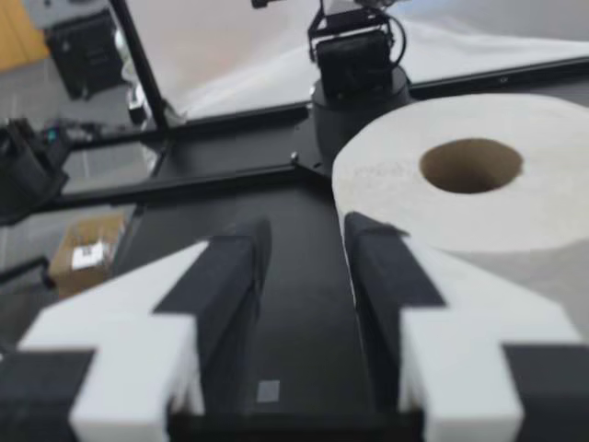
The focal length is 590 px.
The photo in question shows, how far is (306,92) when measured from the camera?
3.354 feet

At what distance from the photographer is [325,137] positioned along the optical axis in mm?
786

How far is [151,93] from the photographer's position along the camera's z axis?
0.96m

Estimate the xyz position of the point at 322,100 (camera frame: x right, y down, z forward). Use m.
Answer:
(0.041, -0.171, 0.778)

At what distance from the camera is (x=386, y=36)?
2.373 feet

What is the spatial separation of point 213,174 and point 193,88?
0.33 m

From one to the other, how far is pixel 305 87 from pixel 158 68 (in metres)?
0.26

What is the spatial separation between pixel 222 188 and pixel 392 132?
532mm

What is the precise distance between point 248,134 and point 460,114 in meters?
0.66

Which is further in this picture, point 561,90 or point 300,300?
point 561,90

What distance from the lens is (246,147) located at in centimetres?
91.4

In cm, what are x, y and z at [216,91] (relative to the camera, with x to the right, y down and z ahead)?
(-14.0, -25.8, 109.5)

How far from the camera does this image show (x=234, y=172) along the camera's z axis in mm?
824

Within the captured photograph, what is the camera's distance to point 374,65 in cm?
74.5

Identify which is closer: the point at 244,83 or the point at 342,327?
the point at 342,327

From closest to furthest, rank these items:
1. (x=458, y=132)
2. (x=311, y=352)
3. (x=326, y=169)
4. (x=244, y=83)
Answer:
(x=458, y=132) → (x=311, y=352) → (x=326, y=169) → (x=244, y=83)

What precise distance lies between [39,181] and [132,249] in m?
0.24

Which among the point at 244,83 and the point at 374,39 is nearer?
the point at 374,39

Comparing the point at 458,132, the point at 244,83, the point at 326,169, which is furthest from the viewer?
the point at 244,83

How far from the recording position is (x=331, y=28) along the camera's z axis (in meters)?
0.73

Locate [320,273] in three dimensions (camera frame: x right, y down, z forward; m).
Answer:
(0.032, 0.048, 0.640)

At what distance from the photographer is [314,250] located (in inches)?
26.47

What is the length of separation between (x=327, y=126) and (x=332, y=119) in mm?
17
